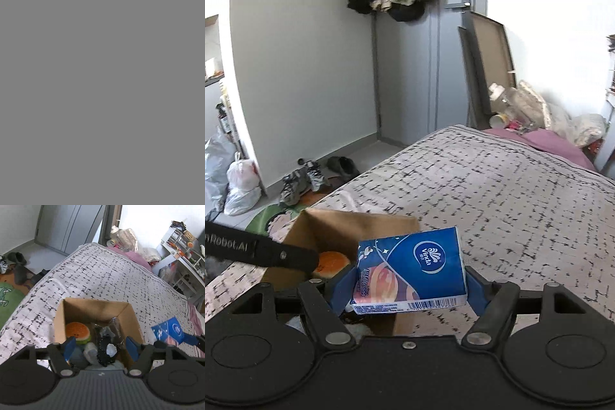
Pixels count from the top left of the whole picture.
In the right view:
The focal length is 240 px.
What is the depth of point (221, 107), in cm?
102.7
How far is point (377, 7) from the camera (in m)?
0.964
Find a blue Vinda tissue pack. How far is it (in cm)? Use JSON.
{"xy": [412, 270], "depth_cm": 12.8}
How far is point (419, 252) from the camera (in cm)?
13.5
